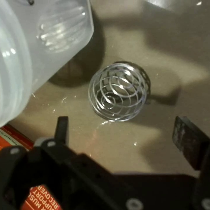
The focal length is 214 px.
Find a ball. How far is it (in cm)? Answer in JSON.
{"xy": [118, 91], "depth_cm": 22.5}
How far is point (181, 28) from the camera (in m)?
0.172
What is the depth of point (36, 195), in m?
0.264
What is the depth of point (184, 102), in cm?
20.1
